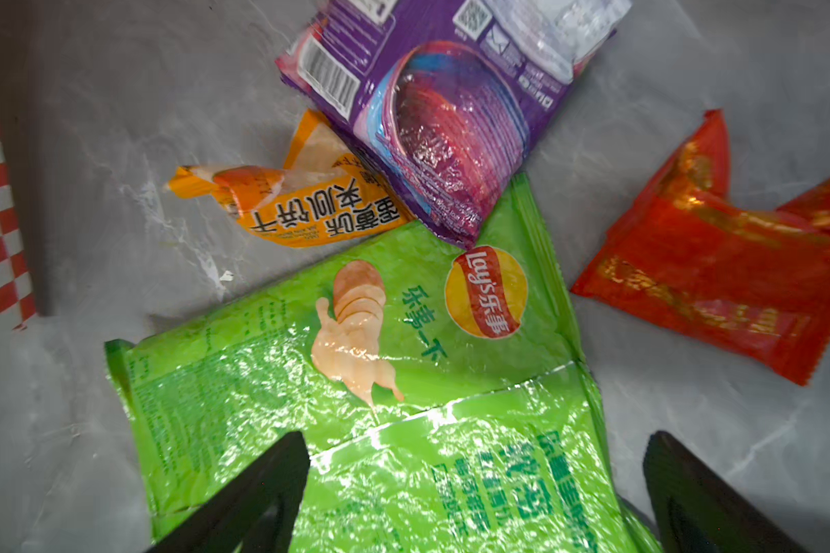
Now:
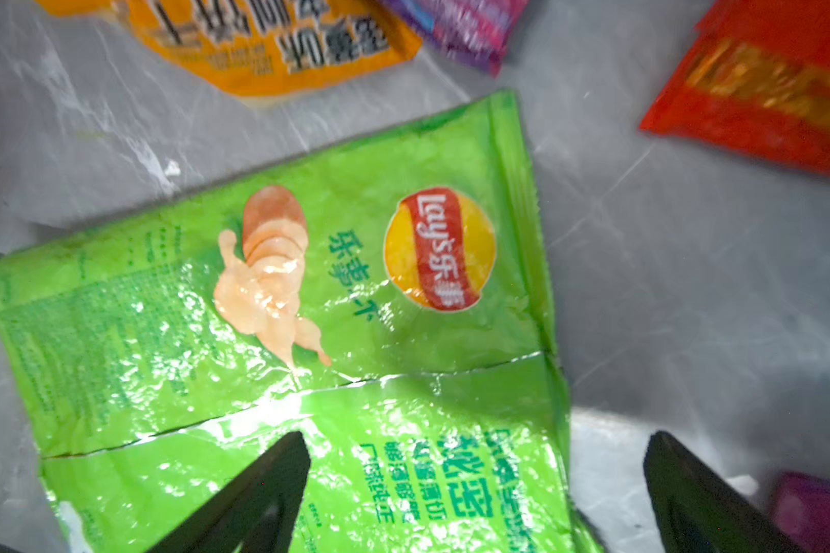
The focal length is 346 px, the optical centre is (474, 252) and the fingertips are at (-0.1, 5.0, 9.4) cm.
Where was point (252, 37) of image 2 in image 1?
[309, 222]
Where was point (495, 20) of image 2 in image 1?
[470, 217]
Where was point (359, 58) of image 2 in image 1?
[378, 225]
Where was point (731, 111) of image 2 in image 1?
[628, 293]
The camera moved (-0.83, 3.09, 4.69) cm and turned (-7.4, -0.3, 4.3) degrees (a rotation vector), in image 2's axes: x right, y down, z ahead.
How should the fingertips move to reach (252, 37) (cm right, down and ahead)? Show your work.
Match in image 1: (309, 222)
Lens distortion: small
With the camera's turn undone = (309, 222) rotated by (7.4, 0.3, -4.3) degrees = (305, 189)
Parallax in y = 189 − 37 = 152 px
Pixels from centre = 189 − 252 = -63 px
Depth = (focal length × move down − pixels from centre × move ahead) / parallax = (346 × 3.09 − (-63) × 4.69) / 152 = (1069.14 − (-295.47)) / 152 = 1364.61 / 152 = 9.0 cm
Right of the camera ≈ -5.8 cm
Down from the camera ≈ -5.2 cm
Offset = (right, down, depth) − fingertips = (-5.8, -5.2, 9.0) − (-0.1, 5.0, 9.4) = (-5.7, -10.2, -0.4) cm
Would closing now pinch that exact spot? no
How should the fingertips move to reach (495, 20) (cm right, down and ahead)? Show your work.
Match in image 1: (470, 217)
Lens distortion: small
With the camera's turn undone = (470, 217) rotated by (7.4, 0.3, -4.3) degrees = (467, 171)
Parallax in y = 171 − 20 = 151 px
Pixels from centre = 171 − 252 = -81 px
Depth = (focal length × move down − pixels from centre × move ahead) / parallax = (346 × 3.09 − (-81) × 4.69) / 151 = (1069.14 − (-379.89)) / 151 = 1449.03 / 151 = 9.6 cm
Right of the camera ≈ 0.6 cm
Down from the camera ≈ -6.0 cm
Offset = (right, down, depth) − fingertips = (0.6, -6.0, 9.6) − (-0.1, 5.0, 9.4) = (0.7, -11.0, 0.2) cm
Would closing now pinch that exact spot? no
